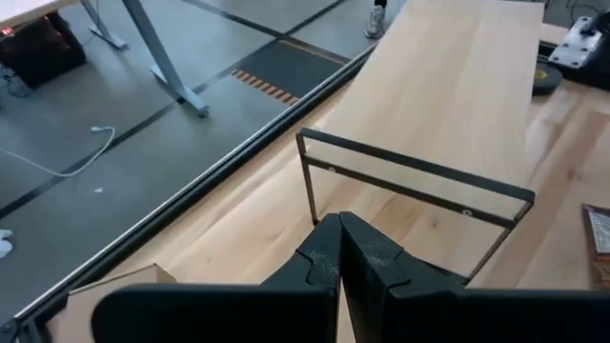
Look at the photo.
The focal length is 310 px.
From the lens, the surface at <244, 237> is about 438 mm away.
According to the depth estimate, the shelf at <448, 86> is 365 mm from the camera.
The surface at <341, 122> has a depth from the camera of 349 mm.
